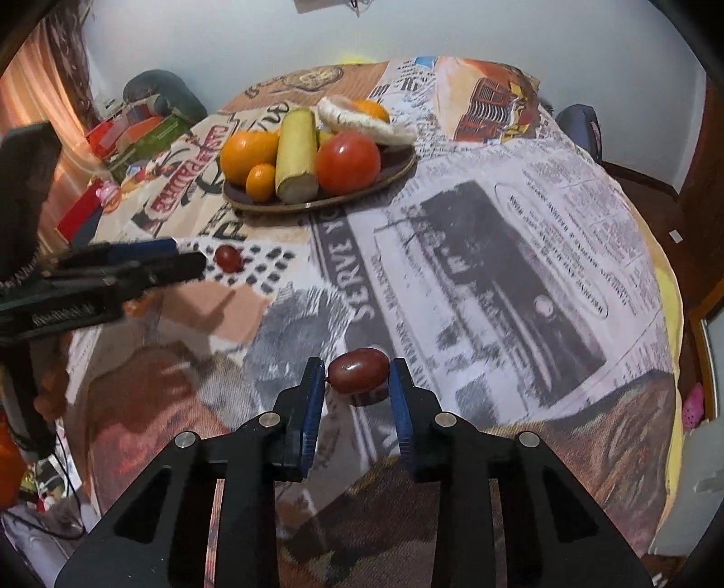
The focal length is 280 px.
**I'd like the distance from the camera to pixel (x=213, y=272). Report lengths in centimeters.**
That's 20.2 centimeters.

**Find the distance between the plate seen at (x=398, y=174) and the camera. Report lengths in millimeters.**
I'd estimate 206 millimeters.

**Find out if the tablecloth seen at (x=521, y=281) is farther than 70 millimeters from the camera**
yes

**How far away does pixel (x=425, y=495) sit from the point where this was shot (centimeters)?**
9.8 centimeters, roughly.

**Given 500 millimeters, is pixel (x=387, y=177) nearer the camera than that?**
yes

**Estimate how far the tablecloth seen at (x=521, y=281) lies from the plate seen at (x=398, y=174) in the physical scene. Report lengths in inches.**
~4.9 inches

